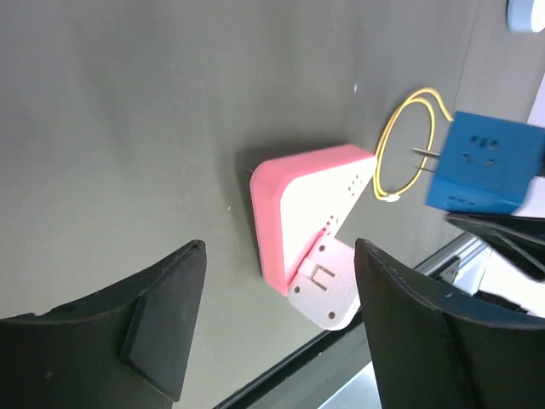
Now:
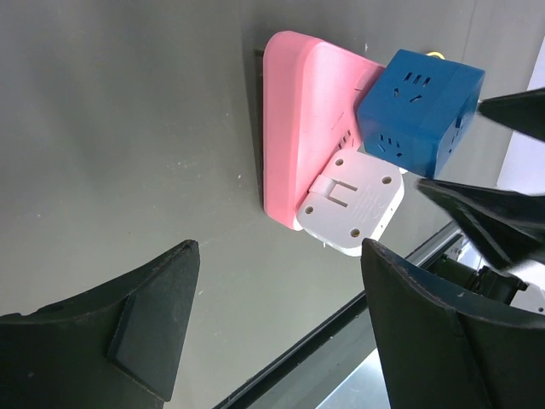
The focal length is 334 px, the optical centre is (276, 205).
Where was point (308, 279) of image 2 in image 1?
hidden
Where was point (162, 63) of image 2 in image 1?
[157, 116]
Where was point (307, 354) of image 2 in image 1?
[296, 369]
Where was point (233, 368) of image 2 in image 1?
[221, 381]
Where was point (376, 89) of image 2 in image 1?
moved
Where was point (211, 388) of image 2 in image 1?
[199, 399]
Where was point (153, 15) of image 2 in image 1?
[150, 77]
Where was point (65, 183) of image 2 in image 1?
[68, 220]
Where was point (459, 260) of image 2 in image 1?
[455, 282]
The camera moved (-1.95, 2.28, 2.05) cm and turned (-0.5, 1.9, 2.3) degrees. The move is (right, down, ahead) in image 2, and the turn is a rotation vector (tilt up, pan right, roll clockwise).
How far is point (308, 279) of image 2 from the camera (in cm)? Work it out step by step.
Same point in image 1: hidden, so can't triangulate
Depth ≈ 34.6 cm
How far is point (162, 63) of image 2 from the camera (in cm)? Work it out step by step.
Same point in image 1: (157, 116)
Lens distortion: small
Corrected for the turn = (157, 116) rotated by (0.5, -1.9, -2.3) degrees = (140, 117)
Parallax in y = 117 - 63 = 54 px
Pixels from centre = 117 - 205 = -88 px
Depth = (focal length · move down - pixels from centre · move ahead) / parallax = (334 · 2.28 - (-88) · 2.05) / 54 = (761.52 - (-180.4)) / 54 = 941.92 / 54 = 17.4 cm
